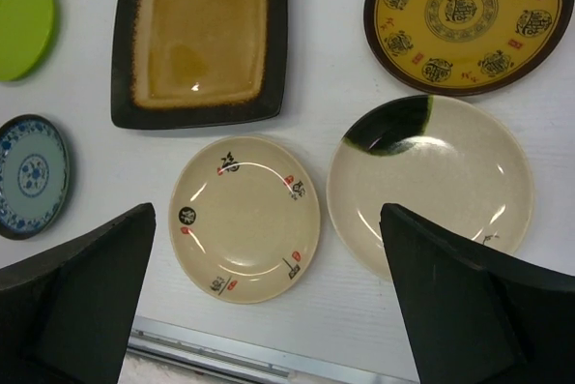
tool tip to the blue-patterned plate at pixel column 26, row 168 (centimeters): 43
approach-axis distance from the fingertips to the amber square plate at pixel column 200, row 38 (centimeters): 27
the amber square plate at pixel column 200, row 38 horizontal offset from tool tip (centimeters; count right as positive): -7
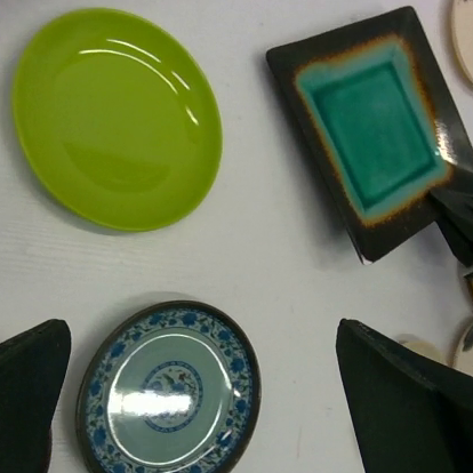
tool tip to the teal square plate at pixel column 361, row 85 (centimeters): 36
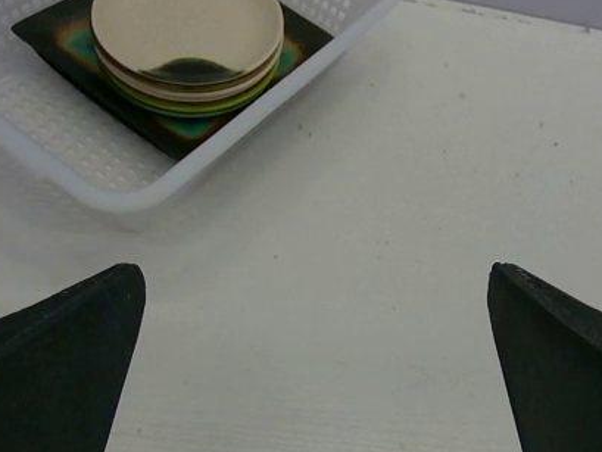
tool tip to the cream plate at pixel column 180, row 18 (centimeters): 38
